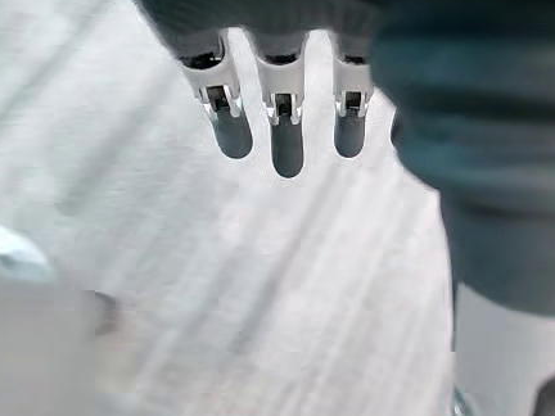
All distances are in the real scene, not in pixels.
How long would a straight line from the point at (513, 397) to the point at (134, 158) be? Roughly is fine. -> 21 inches
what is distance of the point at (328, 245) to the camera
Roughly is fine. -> 24 inches
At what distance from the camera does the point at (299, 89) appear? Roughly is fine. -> 6 inches
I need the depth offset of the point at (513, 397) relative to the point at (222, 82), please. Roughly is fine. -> -3 inches
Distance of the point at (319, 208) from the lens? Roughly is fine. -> 24 inches
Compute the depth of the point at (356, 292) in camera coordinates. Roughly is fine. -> 24 inches
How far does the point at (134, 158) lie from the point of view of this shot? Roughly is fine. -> 21 inches
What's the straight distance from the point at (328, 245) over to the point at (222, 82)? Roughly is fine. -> 19 inches
